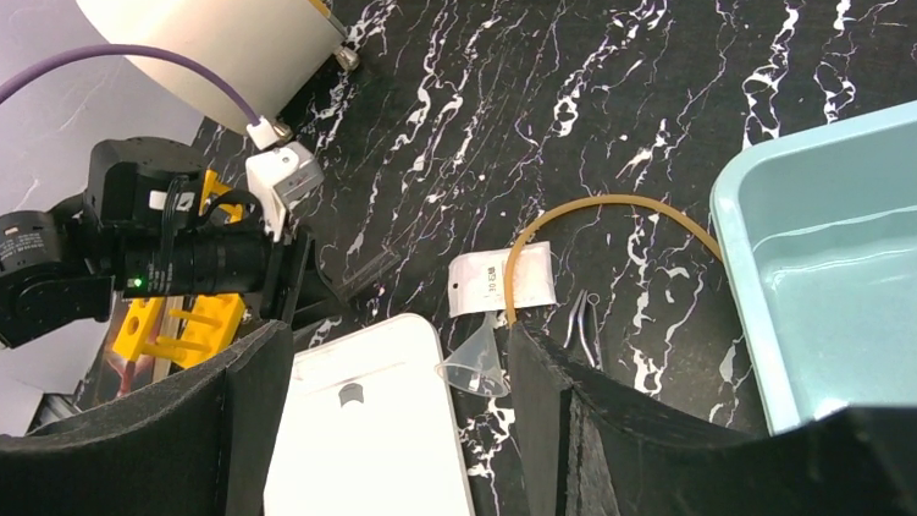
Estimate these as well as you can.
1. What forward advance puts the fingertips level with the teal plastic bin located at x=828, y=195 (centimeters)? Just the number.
14.3
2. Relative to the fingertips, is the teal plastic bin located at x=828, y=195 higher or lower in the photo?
higher
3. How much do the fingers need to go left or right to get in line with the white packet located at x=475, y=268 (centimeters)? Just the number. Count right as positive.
5.8
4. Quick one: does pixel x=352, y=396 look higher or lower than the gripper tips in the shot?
lower
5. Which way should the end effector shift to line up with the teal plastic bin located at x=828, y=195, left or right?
right
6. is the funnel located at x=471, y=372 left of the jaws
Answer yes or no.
no
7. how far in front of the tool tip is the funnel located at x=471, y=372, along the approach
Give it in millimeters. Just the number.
149
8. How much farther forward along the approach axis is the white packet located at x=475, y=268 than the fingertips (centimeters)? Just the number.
23.1
